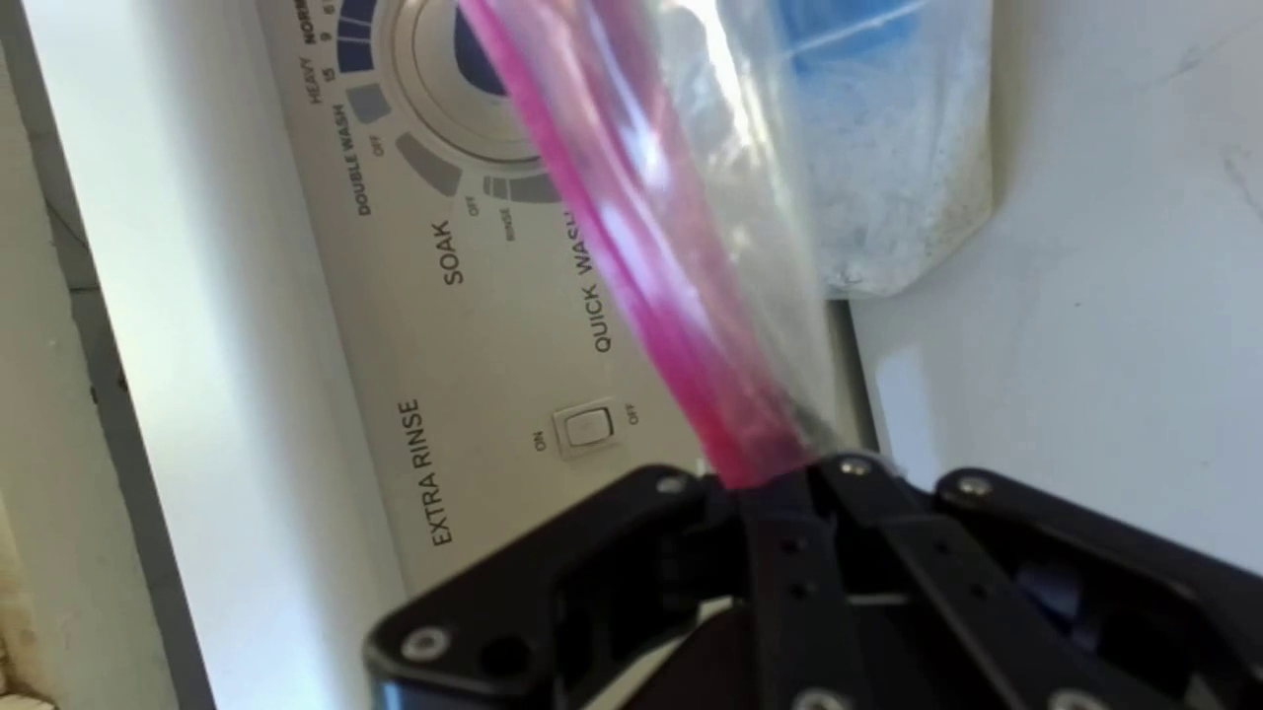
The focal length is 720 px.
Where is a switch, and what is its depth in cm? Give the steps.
Pixel: (589, 427)
Edge pixels: (565, 434), (611, 421)
Size in pixels = √((611 - 565)² + (434 - 421)²) = 48 px
Actual size ≈ 1.6 cm
Depth = focal length × actual size / size in pixels = 720 × 1.6 / 48 = 24.0 cm
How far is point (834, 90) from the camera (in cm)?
23.0
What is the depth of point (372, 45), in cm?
21.7
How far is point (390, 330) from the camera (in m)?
0.22
